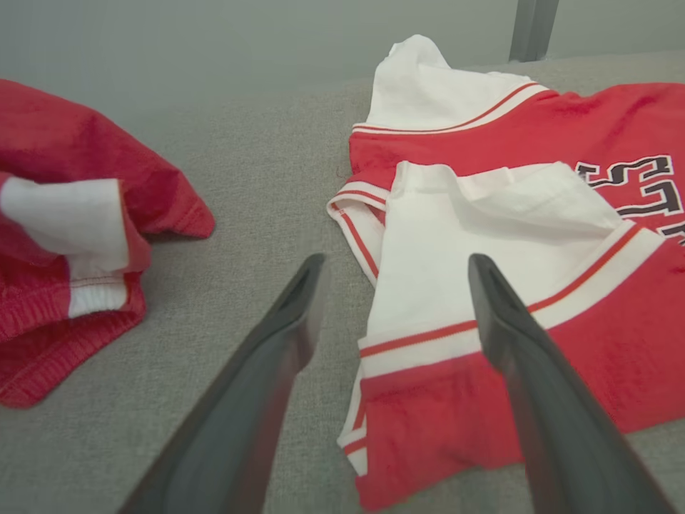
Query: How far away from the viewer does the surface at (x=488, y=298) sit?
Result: 8.4 cm.
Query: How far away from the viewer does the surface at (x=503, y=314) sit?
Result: 7.8 cm.
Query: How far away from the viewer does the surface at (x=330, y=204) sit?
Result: 22.9 cm.
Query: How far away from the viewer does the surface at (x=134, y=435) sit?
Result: 17.0 cm.
